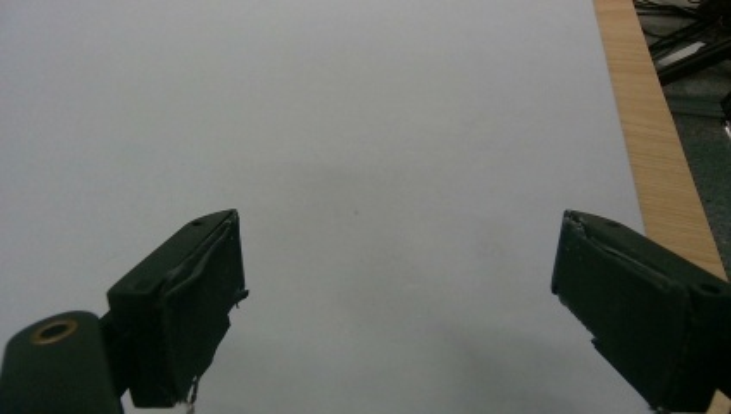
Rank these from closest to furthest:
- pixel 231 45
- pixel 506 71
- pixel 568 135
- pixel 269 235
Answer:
pixel 269 235
pixel 568 135
pixel 506 71
pixel 231 45

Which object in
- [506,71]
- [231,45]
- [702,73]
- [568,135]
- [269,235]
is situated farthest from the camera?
[702,73]

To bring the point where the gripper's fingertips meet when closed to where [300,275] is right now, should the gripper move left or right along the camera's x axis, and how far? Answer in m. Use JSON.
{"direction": "left", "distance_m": 0.034}

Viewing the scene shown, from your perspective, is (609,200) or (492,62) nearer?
(609,200)

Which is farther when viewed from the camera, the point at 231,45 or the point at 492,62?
the point at 231,45

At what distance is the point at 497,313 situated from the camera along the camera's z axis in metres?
0.14

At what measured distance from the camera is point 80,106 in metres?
0.22

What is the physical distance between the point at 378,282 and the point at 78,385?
0.11 m

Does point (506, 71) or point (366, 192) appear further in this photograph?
point (506, 71)

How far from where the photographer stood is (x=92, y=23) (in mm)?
272

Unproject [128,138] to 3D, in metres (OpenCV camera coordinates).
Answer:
(-0.126, -0.036, 0.199)

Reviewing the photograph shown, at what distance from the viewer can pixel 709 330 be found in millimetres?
61

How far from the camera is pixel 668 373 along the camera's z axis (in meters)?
0.07

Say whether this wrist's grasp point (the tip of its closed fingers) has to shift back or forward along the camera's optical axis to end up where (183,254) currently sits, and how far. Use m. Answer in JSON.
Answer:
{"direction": "back", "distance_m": 0.040}

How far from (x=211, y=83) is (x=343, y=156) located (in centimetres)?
10.2

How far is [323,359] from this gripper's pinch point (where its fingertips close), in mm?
56

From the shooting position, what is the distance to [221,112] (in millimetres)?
206

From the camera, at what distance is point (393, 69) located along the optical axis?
22.1 centimetres

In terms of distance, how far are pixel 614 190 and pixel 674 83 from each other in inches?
58.02

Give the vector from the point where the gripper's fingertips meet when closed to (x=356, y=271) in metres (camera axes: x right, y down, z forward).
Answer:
(-0.012, 0.019, 0.037)

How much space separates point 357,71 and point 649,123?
0.17m

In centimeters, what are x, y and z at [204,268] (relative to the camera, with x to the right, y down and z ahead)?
(-3.1, 1.2, 7.3)

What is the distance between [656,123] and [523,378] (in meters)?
0.17

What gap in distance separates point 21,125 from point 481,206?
254 mm

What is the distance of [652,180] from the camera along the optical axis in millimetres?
185

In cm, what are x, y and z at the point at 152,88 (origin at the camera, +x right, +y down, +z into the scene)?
(-12.7, -7.0, 22.3)

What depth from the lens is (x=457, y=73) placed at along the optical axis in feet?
0.71
